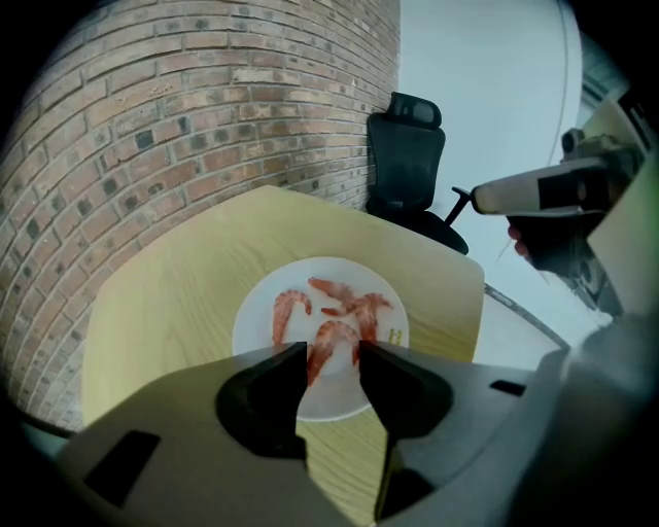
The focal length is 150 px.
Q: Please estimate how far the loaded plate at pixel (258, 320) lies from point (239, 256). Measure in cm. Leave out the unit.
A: 12.2
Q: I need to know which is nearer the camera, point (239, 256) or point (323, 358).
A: point (323, 358)
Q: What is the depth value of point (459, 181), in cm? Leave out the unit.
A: 82.1
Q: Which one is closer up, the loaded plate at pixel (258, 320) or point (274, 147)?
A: loaded plate at pixel (258, 320)
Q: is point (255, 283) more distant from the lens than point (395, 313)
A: Yes
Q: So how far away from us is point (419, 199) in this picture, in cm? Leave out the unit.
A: 88.9
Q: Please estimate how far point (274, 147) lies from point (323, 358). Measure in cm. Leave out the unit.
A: 59.5
